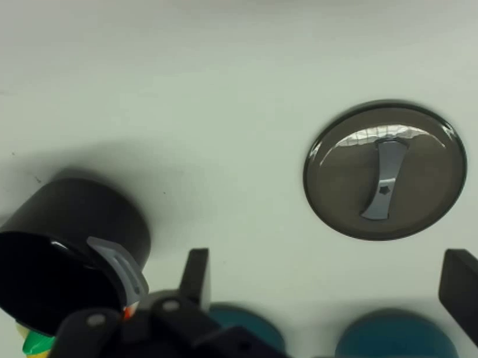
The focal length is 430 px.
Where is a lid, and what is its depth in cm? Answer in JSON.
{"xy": [386, 156], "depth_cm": 30.1}
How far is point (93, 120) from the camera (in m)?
0.328
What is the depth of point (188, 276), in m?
0.134
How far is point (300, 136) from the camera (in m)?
0.310
